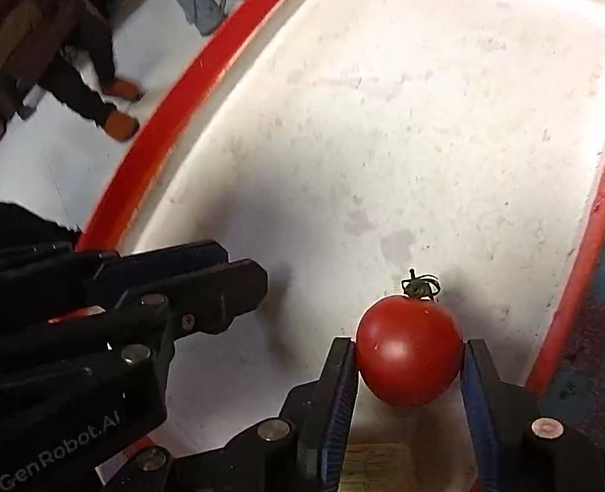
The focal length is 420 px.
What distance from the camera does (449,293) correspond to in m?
0.141

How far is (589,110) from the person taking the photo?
14.1 centimetres

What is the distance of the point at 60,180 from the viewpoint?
2.065 meters

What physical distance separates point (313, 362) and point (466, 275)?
0.066 m

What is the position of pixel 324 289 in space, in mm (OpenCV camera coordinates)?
(9, 17, 162)

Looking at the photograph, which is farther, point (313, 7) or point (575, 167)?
point (313, 7)

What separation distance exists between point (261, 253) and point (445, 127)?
96 mm

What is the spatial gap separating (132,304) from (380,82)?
0.147 metres

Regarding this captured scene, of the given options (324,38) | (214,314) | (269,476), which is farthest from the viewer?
(324,38)

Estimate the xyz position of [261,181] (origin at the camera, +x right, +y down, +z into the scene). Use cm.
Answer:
(-2.0, -3.0, 19.5)

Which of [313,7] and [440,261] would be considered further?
[313,7]

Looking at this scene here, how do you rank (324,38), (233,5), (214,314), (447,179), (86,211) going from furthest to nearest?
(233,5) → (86,211) → (324,38) → (447,179) → (214,314)

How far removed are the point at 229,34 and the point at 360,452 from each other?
0.707 ft

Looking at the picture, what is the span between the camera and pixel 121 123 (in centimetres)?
176.5

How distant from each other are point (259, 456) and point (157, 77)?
2232 millimetres

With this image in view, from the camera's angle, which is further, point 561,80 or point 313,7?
point 313,7

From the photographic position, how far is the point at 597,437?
10.2cm

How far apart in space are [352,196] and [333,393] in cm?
9.6

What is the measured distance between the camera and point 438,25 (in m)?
0.188

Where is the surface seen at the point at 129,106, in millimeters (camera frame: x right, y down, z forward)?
(-937, -700, 1971)

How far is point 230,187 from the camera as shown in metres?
0.202

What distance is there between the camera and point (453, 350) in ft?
0.350

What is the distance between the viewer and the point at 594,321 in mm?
117
